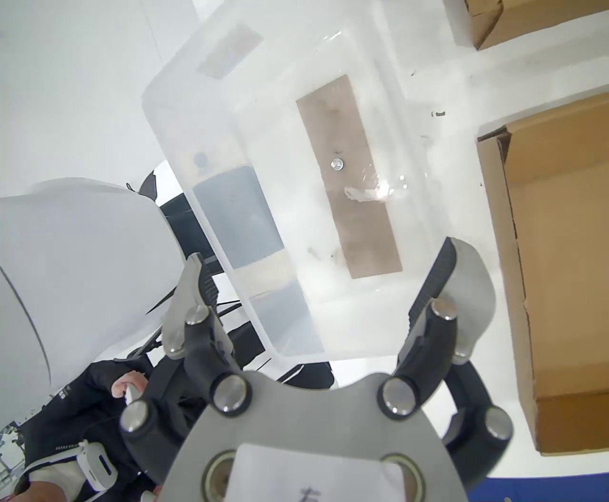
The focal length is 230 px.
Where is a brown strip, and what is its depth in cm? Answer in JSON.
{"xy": [354, 228], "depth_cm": 26.5}
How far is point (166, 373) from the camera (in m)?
0.07
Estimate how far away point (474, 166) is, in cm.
20.9
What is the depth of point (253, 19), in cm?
17.1
